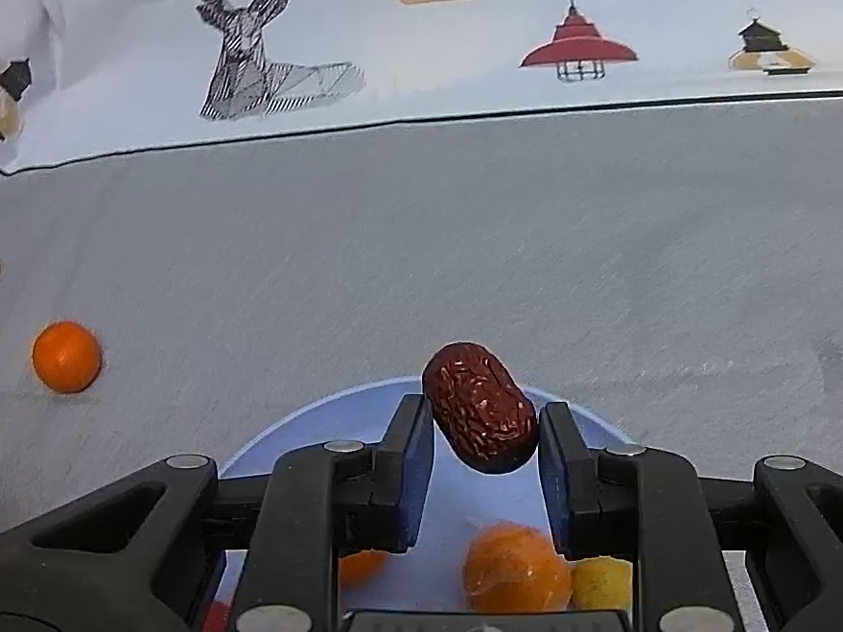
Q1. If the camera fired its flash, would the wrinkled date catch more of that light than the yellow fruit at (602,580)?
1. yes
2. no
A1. 1

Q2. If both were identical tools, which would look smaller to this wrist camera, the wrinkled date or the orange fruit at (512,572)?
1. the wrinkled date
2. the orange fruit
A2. 2

